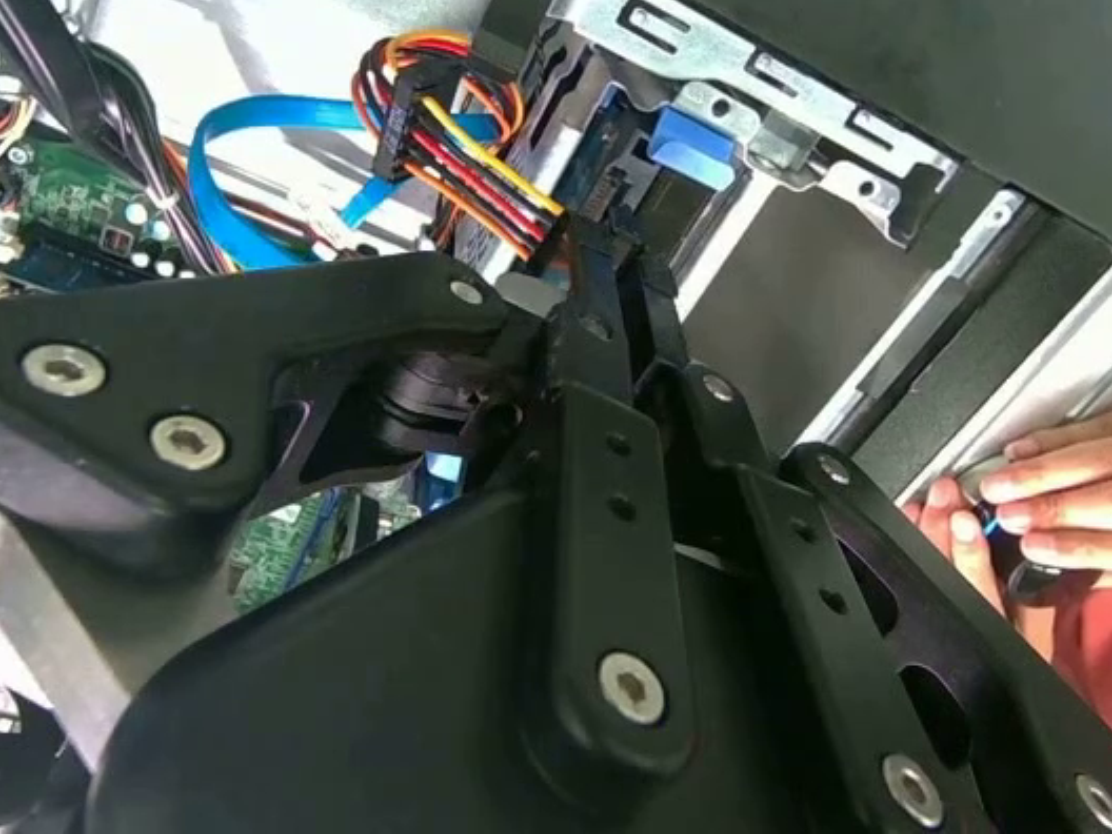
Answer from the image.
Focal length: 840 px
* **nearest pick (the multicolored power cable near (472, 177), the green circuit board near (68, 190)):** The multicolored power cable.
